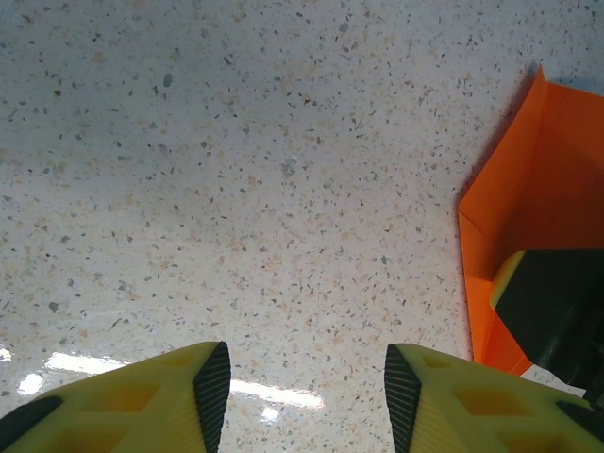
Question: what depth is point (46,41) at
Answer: 137 mm

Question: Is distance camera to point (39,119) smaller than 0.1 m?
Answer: no

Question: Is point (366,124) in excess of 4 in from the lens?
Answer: yes

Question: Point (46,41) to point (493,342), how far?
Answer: 278 mm

